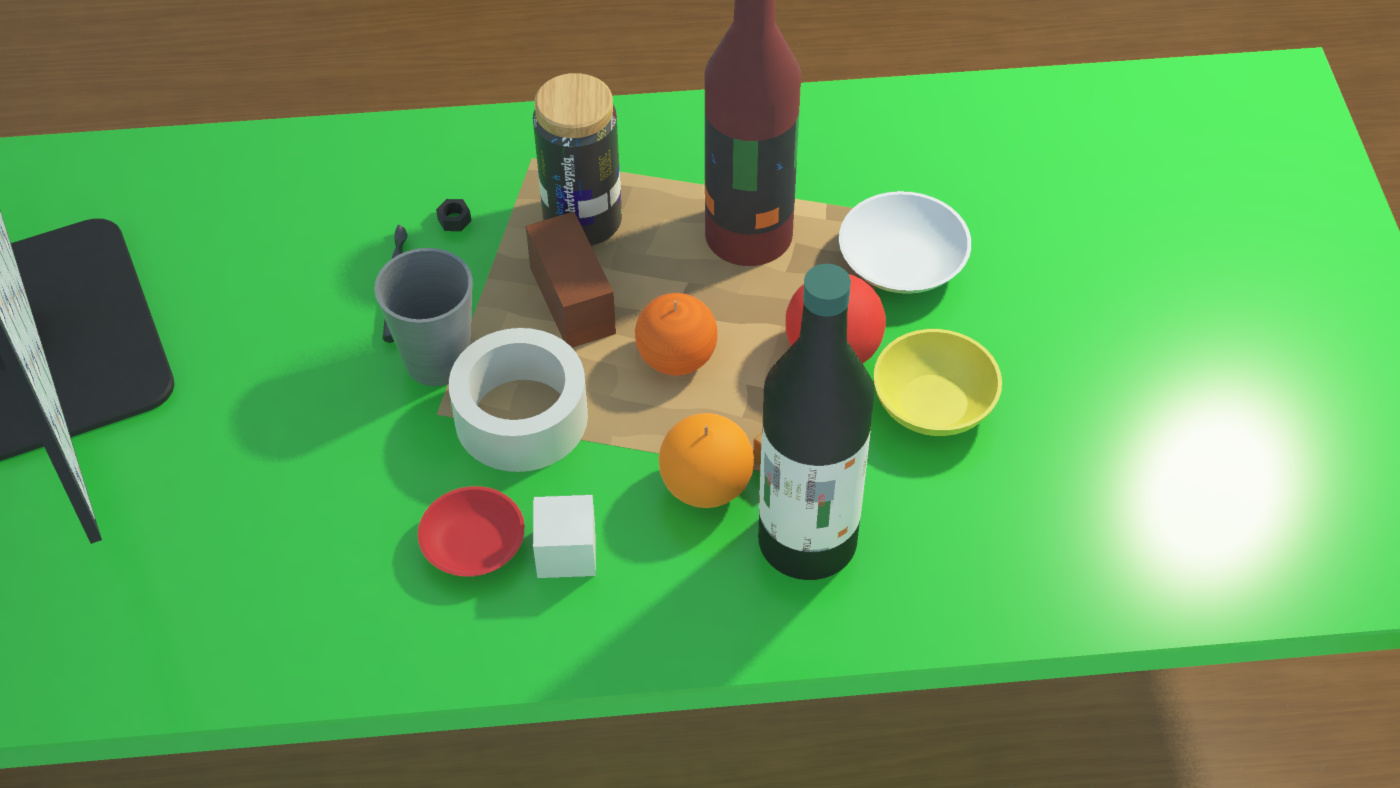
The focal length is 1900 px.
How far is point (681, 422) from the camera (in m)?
1.447
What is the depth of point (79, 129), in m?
2.756
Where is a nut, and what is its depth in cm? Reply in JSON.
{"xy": [451, 209], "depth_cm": 165.2}
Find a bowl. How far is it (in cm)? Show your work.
Position in the image: (471, 531)
Edges: (418, 531), (524, 531)
Apparent size = 524 − 418 = 106 px
Real size ≈ 8.0 cm
Depth = focal length × real size ÷ apparent size = 1900 × 8.0 ÷ 106 = 143.4 cm
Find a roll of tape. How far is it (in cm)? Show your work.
Position in the image: (513, 364)
Edges: (510, 329), (526, 470)
Apparent size = √((526 − 510)² + (470 − 329)²) = 142 px
Real size ≈ 11.5 cm
Depth = focal length × real size ÷ apparent size = 1900 × 11.5 ÷ 142 = 153.9 cm
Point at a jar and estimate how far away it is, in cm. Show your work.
Position in the image: (578, 153)
Edges: (572, 73), (581, 226)
Apparent size = √((581 − 572)² + (226 − 73)²) = 153 px
Real size ≈ 13.0 cm
Depth = focal length × real size ÷ apparent size = 1900 × 13.0 ÷ 153 = 161.4 cm
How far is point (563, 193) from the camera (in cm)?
157.4
